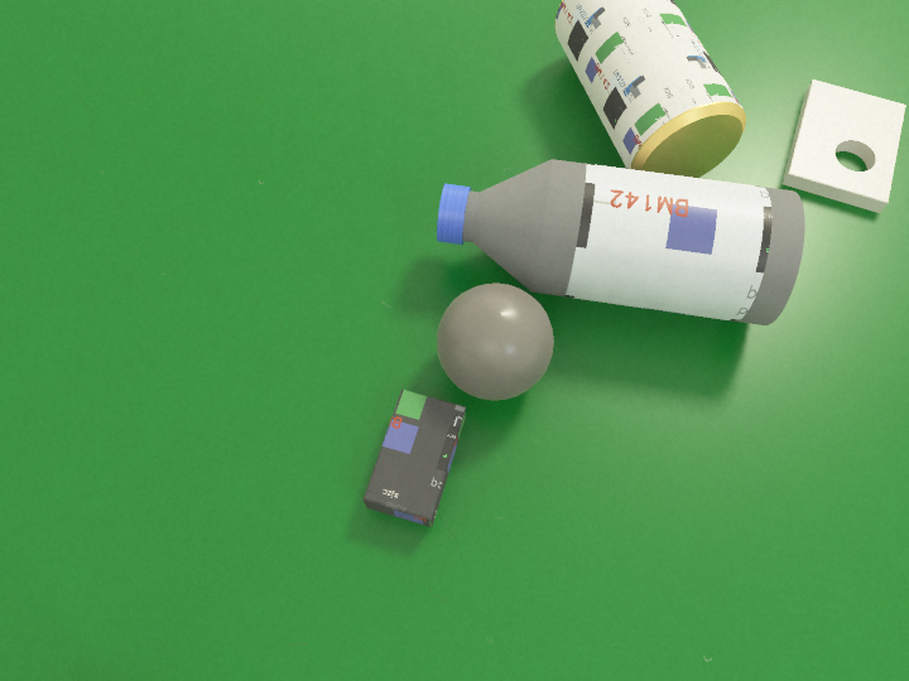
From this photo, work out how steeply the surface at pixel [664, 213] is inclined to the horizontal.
11 deg.

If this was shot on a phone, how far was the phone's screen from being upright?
65 deg.

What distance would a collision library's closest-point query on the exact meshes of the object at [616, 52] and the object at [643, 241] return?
0.013 m.

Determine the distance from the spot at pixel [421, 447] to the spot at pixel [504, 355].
0.060 m.

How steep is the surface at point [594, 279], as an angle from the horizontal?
74 deg.

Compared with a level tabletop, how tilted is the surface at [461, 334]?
39 deg.

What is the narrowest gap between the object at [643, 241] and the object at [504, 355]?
0.007 m.

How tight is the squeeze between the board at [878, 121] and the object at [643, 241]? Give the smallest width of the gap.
0.049 m.

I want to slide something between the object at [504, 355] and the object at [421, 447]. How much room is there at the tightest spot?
0.006 m.

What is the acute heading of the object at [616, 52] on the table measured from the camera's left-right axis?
72 deg.

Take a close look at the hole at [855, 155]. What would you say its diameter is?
0.023 m.

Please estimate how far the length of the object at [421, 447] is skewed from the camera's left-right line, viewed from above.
73 deg.

